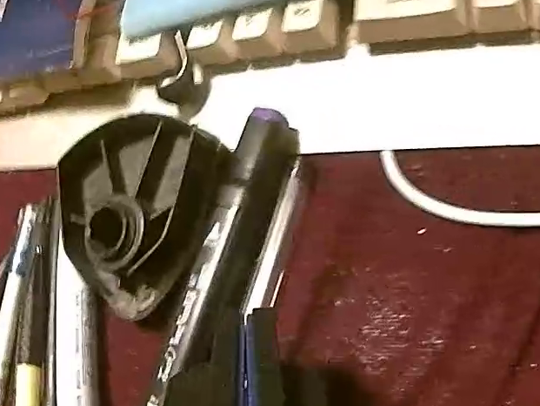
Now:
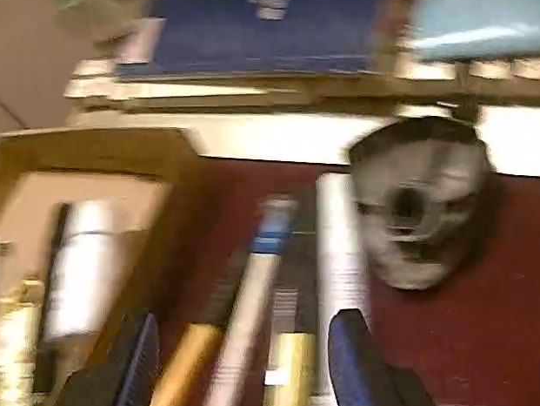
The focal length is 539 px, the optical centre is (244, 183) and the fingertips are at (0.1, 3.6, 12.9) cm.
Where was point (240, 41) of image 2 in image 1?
out of view
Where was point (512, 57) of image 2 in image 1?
[231, 14]
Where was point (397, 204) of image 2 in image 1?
[98, 224]
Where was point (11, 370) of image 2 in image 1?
out of view
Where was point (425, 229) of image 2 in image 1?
[118, 251]
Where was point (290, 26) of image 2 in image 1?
[12, 25]
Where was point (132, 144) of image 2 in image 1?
out of view
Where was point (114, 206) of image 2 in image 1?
out of view
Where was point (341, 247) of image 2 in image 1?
[70, 266]
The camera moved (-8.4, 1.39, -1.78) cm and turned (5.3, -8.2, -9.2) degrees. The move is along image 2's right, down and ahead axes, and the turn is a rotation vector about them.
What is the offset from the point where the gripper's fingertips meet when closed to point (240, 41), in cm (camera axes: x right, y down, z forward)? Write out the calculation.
Same point in image 1: out of view, so can't triangulate
Estimated depth ≈ 27.8 cm
Right of the camera ≈ -0.2 cm
Down from the camera ≈ -7.5 cm
Offset = (right, down, depth) - fingertips = (-0.2, -7.5, 27.8) - (0.1, 3.6, 12.9) = (-0.3, -11.1, 14.9) cm
Would the fingertips close on that exact spot? no
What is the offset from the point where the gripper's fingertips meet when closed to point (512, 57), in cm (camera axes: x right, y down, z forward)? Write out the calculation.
Same point in image 1: (231, 14)
Lens distortion: too large to triangulate
Estimated depth ≈ 20.2 cm
Right of the camera ≈ 11.3 cm
Down from the camera ≈ -5.3 cm
Offset = (right, down, depth) - fingertips = (11.3, -5.3, 20.2) - (0.1, 3.6, 12.9) = (11.2, -8.9, 7.3) cm
Would the fingertips close on that exact spot? no
